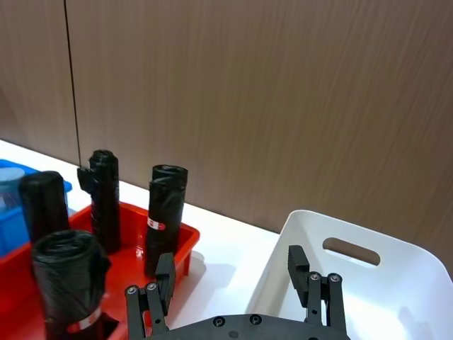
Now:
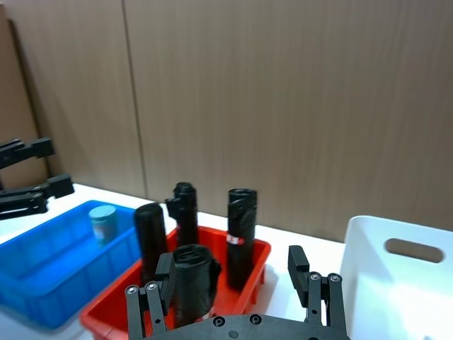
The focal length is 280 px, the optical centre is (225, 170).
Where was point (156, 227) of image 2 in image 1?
[49, 201]
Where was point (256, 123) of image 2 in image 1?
[206, 93]
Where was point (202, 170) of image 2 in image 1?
[142, 140]
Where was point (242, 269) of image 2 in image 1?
hidden
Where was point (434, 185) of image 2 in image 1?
[383, 184]
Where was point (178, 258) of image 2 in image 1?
[49, 247]
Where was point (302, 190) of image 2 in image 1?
[248, 174]
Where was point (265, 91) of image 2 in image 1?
[219, 56]
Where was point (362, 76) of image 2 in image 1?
[327, 53]
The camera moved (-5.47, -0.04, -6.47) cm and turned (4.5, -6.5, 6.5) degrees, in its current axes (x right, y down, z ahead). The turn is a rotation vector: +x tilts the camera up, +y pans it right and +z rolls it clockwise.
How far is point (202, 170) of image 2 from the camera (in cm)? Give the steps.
In image 1: (142, 140)
Lens distortion: small
Corrected for the turn = (142, 140) rotated by (-4.5, 6.5, -6.5) degrees = (174, 170)
Disparity in x = 174 - 202 = -28 px
Pixels from centre = 174 - 225 = -51 px
Depth = (focal length * move right - pixels from centre * move ahead) / disparity = (280 * (-5.47) - (-51) * (-6.47)) / (-28) = (-1531.6 - 329.97) / (-28) = -1861.57 / (-28) = 66.5 cm
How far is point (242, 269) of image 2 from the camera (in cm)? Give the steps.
In image 1: hidden, so can't triangulate
Estimated depth: about 43.8 cm
